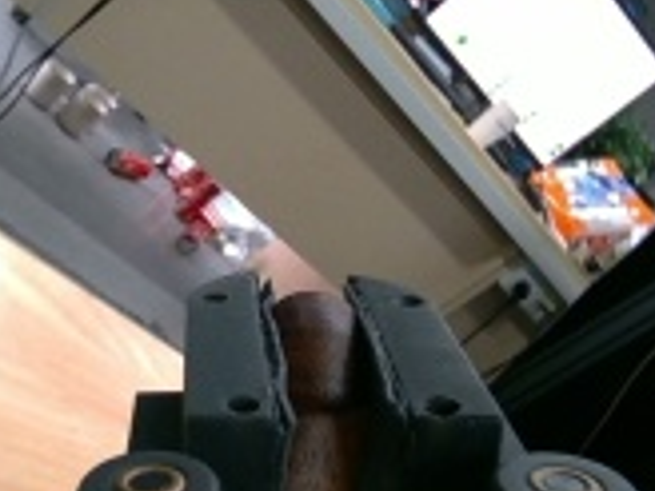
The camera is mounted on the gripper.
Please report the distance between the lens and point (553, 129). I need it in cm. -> about 213.9 centimetres
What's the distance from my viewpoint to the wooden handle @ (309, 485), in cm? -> about 9.4 centimetres
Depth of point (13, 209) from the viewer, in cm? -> about 163.2 centimetres
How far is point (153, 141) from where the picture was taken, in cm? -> about 248.4 centimetres
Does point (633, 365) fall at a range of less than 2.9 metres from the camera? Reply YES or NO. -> YES
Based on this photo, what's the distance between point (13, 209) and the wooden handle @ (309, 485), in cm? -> about 165.6 centimetres
